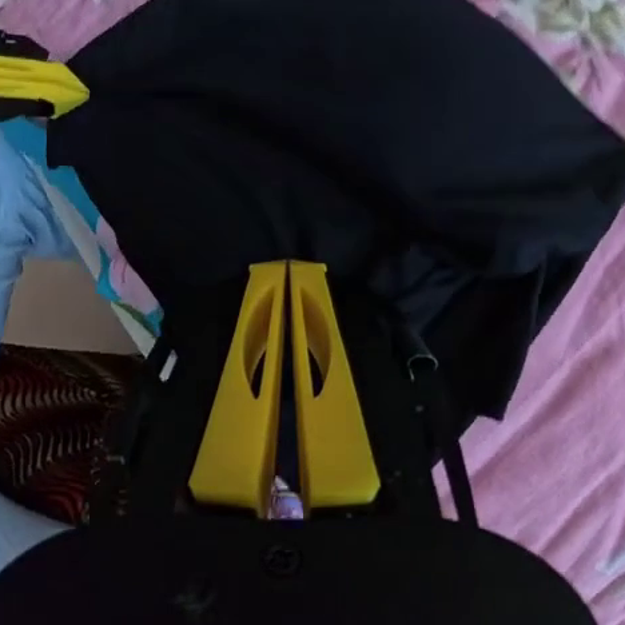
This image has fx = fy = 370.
Point (247, 557) — depth?
(A) 1.2 inches
(B) 1.9 inches

B

i need the depth for point (601, 271)
(A) 7.7 inches
(B) 3.8 inches
(C) 5.4 inches
(D) 2.6 inches

A

distance from point (111, 38) to point (247, 557)?
(A) 15.5 inches
(B) 7.4 inches

A

Kindly provide the distance between point (585, 158) and point (2, 192).
(A) 22.3 inches
(B) 44.4 inches
(C) 88.5 inches
(D) 176.6 inches

A

Which one is deeper in the image, point (2, 192) or point (585, 158)?
(A) point (585, 158)
(B) point (2, 192)

B

